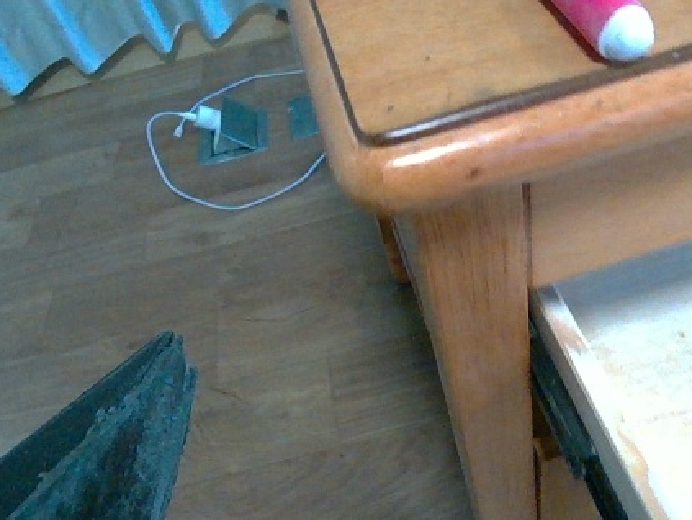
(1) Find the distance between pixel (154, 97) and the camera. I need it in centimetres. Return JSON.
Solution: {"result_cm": 119.0}
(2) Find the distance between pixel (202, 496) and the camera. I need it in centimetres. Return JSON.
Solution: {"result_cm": 69.6}
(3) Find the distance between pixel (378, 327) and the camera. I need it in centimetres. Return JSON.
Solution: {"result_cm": 78.4}
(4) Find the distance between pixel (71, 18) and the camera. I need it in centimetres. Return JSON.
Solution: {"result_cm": 117.7}
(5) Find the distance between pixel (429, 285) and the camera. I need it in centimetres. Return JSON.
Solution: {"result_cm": 22.9}
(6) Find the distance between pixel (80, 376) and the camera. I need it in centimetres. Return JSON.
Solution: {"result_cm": 83.1}
